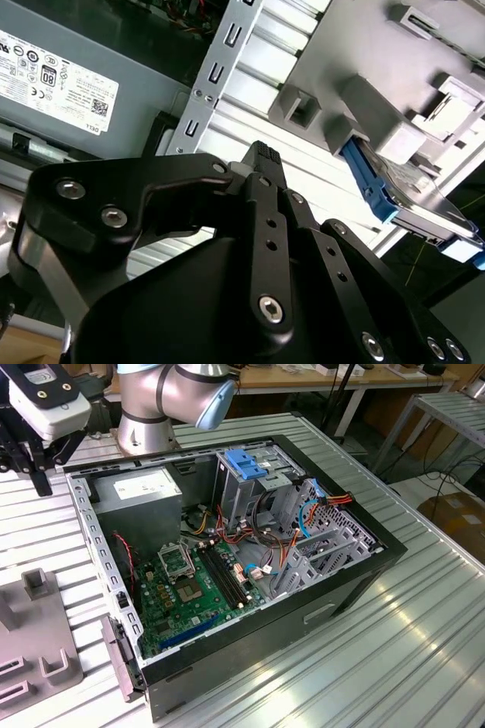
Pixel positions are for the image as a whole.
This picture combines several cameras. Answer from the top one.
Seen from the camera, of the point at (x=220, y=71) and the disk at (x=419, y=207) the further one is the disk at (x=419, y=207).
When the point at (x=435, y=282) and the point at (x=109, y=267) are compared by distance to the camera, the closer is the point at (x=109, y=267).
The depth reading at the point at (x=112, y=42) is 19.2 centimeters.
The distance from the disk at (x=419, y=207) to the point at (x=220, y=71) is 19.2 centimeters.
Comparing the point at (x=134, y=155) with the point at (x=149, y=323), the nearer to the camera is the point at (x=149, y=323).
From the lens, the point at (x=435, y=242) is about 25.9 centimeters away.
